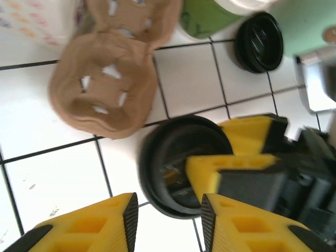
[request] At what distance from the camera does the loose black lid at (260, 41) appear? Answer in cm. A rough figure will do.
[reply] About 32 cm from the camera.
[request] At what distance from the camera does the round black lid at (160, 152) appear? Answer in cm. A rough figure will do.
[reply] Approximately 16 cm.
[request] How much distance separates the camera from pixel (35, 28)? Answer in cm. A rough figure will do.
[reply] Roughly 20 cm from the viewpoint.
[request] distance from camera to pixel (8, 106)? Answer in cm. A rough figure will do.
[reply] It's about 23 cm away.
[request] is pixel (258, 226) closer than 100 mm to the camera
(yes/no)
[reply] yes
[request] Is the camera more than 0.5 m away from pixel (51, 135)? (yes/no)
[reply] no
